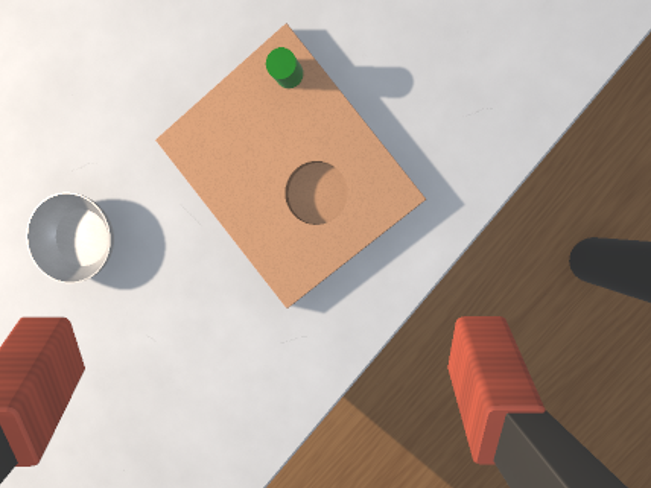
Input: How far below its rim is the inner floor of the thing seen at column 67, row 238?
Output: 22 millimeters
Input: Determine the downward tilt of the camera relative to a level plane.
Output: 82 deg
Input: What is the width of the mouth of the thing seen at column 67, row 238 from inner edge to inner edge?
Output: 81 millimeters
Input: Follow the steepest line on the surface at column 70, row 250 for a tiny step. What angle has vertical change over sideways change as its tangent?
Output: 1 deg
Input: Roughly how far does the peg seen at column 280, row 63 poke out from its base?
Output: 32 millimeters
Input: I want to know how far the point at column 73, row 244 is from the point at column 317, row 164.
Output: 247 millimeters
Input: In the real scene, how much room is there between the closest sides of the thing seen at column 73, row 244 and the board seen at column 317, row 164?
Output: 78 millimeters
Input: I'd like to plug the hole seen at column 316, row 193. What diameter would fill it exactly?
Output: 55 millimeters
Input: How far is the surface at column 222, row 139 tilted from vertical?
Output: 90 deg
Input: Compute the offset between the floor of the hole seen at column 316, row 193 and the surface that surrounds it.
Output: 14 millimeters
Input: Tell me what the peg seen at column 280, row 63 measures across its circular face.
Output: 25 millimeters
